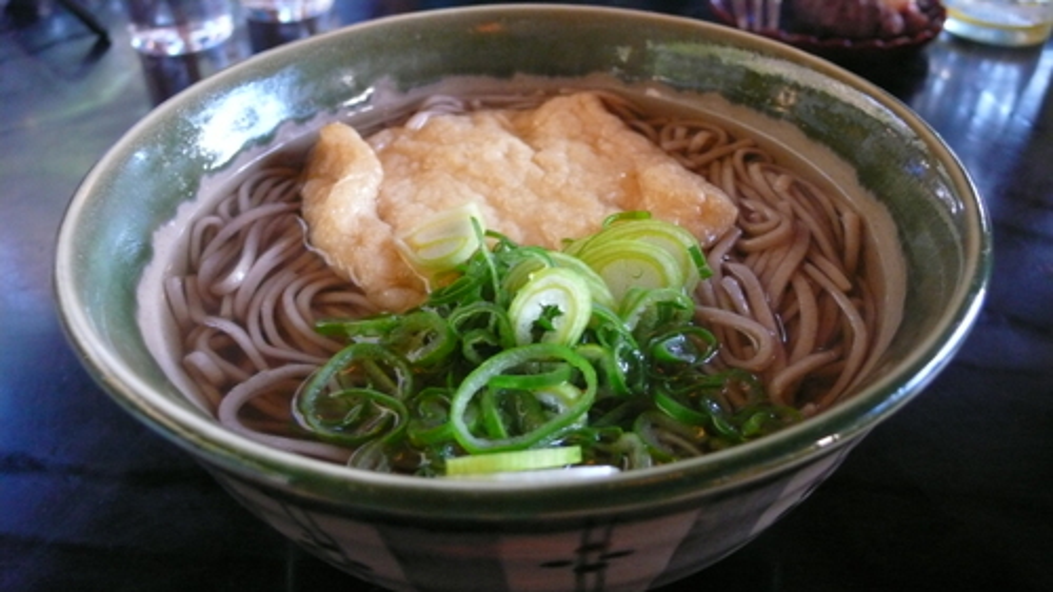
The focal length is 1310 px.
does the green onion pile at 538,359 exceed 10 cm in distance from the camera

Yep

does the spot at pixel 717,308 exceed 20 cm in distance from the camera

Yep

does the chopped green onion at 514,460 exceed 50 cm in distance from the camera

Nope

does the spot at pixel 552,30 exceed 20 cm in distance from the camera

Yep

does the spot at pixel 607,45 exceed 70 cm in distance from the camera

Nope

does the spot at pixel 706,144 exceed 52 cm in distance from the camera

Nope

